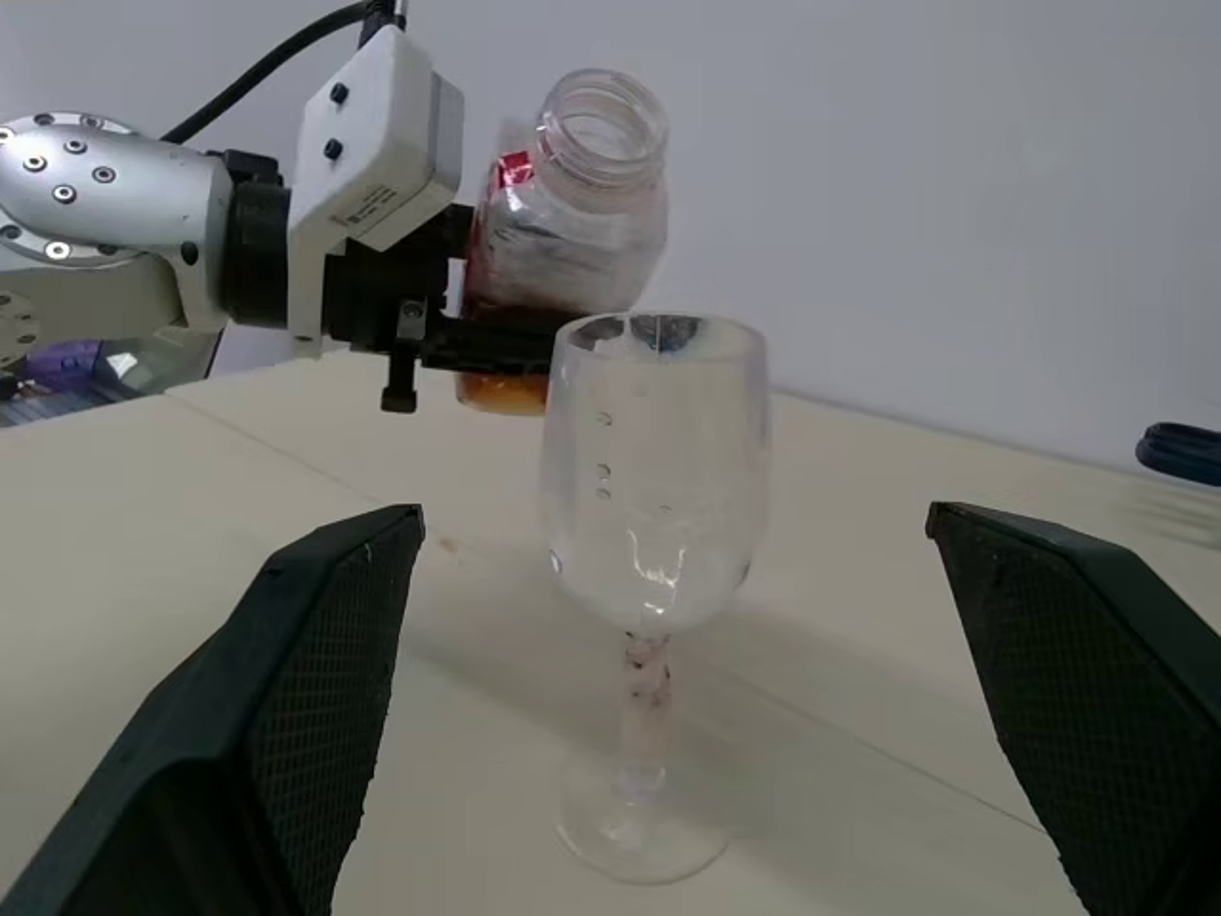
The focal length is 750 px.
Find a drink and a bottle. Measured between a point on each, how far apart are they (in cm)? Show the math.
Drink: pixel (500, 392), depth: about 26.5 cm
Bottle: pixel (567, 212), depth: about 21.3 cm
Difference in the image plane: about 5.3 cm
Depth difference = 26.5 - 21.3 = 5.2 cm
Straight-line distance = sqrt(difference in the image plane^2 + depth difference^2) = sqrt(5.3^2 + 5.2^2) = 7.4 cm
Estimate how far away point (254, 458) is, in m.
0.57
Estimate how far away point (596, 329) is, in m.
0.19
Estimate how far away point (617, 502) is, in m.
0.20
